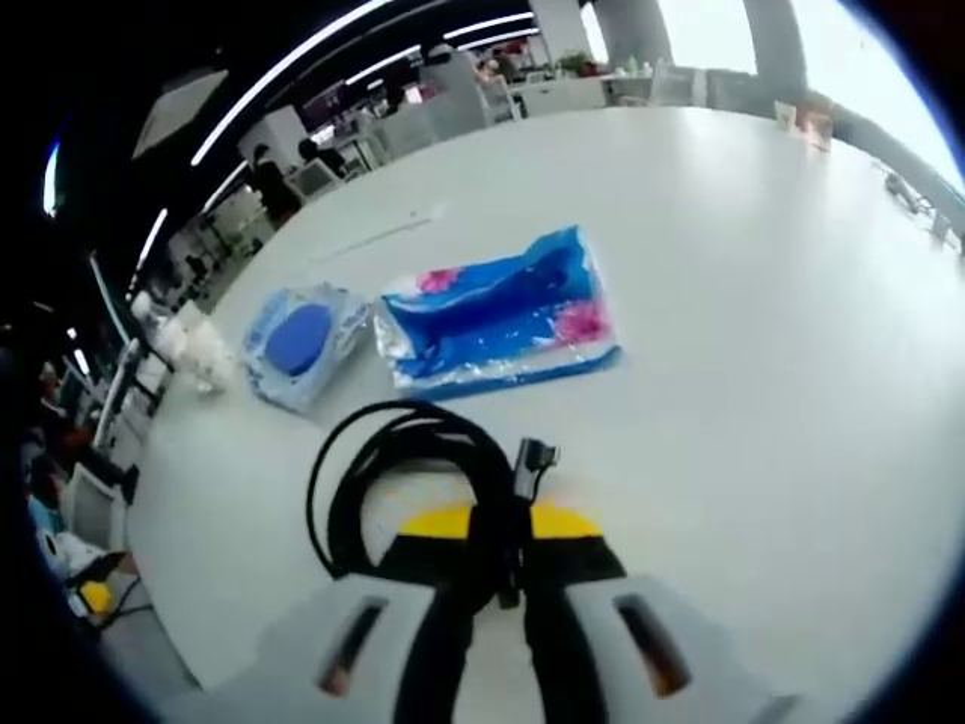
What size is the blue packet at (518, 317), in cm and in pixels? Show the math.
Physical size ≈ 13.5 cm
Edge pixels: (384, 360), (601, 291)
Size in pixels = √((601 − 384)² + (360 − 291)²) = 228 px
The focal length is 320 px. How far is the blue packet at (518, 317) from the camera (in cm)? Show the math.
Distance = focal length × physical size / size in pixels = 320 × 13.5 / 228 = 18.9 cm
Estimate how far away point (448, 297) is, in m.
0.185
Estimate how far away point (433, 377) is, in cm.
17.9
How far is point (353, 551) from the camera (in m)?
0.127
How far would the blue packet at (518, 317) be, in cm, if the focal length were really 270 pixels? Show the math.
Distance = focal length × physical size / size in pixels = 270 × 13.5 / 228 = 16.0 cm
